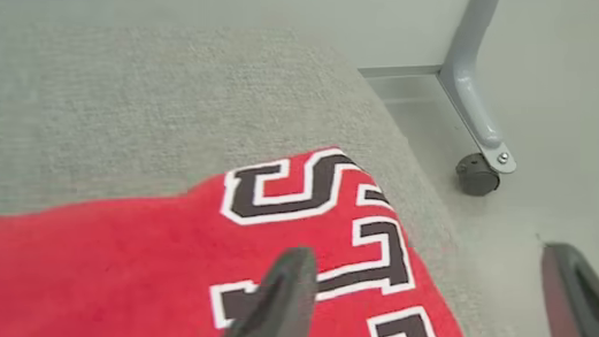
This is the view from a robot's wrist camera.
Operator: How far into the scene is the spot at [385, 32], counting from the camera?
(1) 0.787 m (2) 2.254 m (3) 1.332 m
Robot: 1
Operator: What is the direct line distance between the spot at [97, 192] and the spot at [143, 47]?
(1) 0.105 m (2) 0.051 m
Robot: 1
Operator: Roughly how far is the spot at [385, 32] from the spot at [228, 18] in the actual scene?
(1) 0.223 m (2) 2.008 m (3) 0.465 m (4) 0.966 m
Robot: 3
